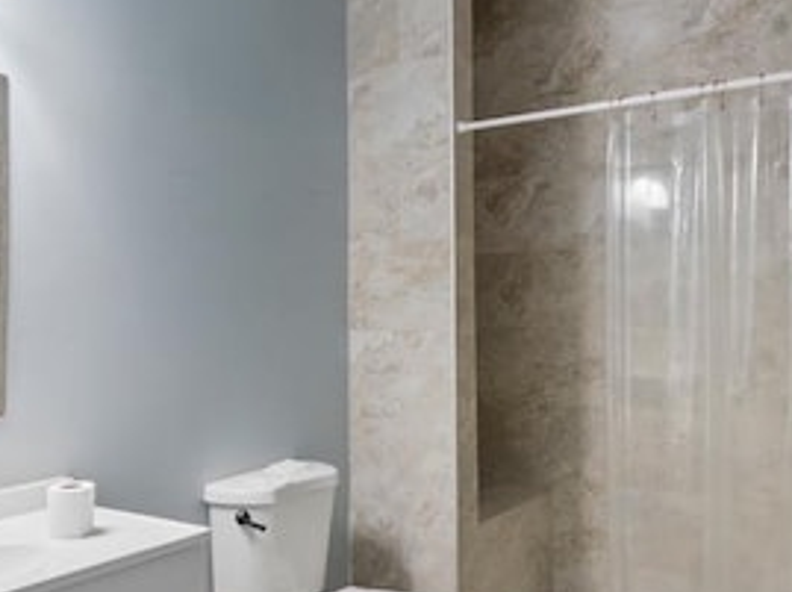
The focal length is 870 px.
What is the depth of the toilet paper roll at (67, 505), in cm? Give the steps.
Edges: (68, 477), (68, 539)
Physical span ≈ 12.0 cm
Span in pixels = 539 − 477 = 62 px
Depth = focal length × physical span ÷ span in pixels = 870 × 12.0 ÷ 62 = 168.4 cm
